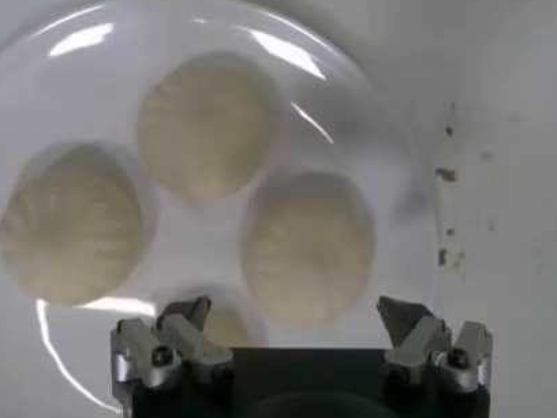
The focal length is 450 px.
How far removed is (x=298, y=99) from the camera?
11.22 inches

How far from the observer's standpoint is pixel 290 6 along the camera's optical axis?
0.294 metres

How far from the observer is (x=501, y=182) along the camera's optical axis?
12.53 inches

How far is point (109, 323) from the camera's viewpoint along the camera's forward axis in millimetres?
284

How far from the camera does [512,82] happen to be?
317mm

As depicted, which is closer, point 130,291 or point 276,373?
point 276,373

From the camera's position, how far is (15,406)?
0.277 metres

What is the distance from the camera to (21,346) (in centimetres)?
27.6

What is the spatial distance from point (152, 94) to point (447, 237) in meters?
0.217

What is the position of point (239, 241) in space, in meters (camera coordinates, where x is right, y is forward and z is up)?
(-0.025, 0.292, -0.021)

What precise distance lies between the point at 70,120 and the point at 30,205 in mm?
56

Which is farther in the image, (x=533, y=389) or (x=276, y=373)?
(x=533, y=389)

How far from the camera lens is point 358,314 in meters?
0.295

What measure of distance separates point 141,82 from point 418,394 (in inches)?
8.99

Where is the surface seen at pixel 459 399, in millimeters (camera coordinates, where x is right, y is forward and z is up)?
(57, 143, -60)

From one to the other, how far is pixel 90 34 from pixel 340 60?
0.493 ft

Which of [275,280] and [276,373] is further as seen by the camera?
[275,280]

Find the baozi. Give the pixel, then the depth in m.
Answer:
[204, 124], 0.282 m
